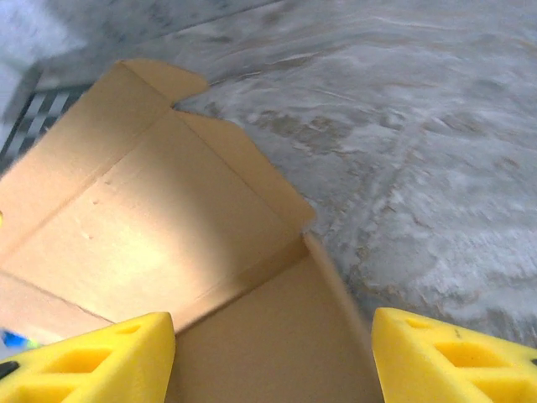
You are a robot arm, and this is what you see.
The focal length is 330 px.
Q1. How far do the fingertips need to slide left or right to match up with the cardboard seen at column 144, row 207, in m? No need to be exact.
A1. Left 0.09 m

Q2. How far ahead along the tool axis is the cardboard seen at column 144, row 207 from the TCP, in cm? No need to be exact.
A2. Roughly 14 cm

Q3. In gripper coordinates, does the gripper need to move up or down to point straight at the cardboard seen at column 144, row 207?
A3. Down

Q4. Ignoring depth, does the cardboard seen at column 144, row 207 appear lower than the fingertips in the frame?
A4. No

